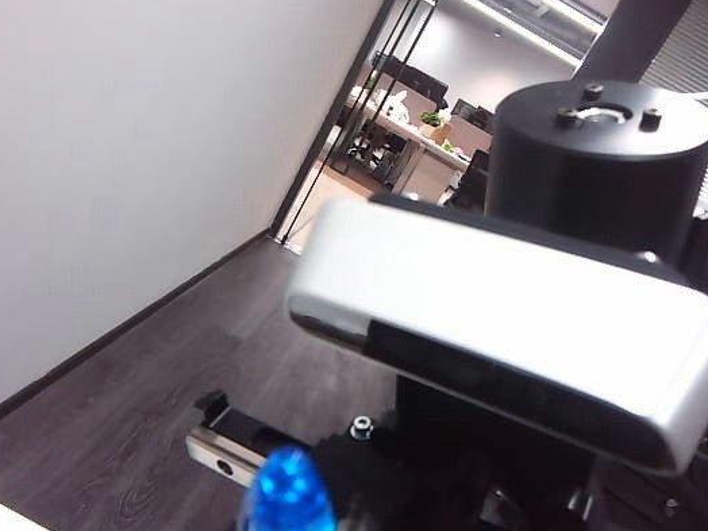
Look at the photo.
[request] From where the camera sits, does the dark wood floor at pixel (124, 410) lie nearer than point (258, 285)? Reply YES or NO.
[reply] YES
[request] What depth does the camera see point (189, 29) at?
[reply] Approximately 1.38 m.
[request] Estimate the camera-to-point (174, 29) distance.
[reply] 1.31 m.
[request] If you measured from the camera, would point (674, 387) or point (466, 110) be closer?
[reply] Point (674, 387), it seems.
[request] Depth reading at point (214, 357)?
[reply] About 2.32 m.
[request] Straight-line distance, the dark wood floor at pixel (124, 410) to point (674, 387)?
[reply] Roughly 1.95 m.
